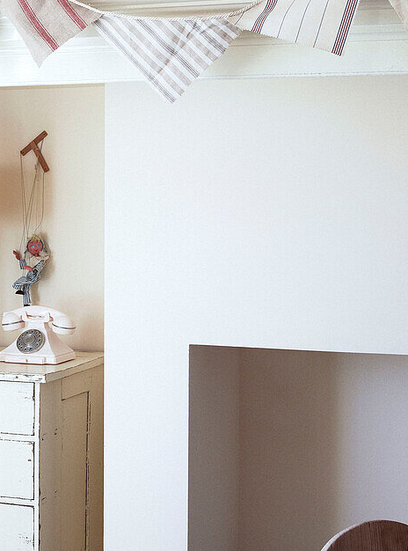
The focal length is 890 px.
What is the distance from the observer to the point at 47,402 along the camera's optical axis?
2.52 metres

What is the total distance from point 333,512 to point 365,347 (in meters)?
0.85

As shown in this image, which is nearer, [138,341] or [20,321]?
[138,341]

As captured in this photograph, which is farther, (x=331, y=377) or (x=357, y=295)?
(x=331, y=377)

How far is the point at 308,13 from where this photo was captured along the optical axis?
1.83 m

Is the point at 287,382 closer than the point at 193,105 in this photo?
No

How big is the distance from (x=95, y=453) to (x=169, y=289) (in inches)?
33.3

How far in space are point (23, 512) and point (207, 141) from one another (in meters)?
1.17

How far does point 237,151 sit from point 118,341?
57cm

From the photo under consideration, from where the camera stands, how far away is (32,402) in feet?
8.12

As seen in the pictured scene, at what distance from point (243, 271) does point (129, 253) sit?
296 millimetres

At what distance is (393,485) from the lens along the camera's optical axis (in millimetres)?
2695

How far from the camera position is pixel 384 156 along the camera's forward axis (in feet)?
6.80

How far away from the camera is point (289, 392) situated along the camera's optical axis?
2.77 m

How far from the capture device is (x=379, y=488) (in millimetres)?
2709

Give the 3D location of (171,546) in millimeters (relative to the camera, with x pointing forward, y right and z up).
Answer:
(2268, -82, -688)

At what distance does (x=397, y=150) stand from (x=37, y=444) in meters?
1.26

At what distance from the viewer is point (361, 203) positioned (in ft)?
6.86

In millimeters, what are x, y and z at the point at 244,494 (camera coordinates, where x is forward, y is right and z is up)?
(2821, 128, -690)

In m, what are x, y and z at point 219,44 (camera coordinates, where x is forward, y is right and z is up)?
(1.92, 0.03, 0.50)

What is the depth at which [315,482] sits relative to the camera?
9.07 feet
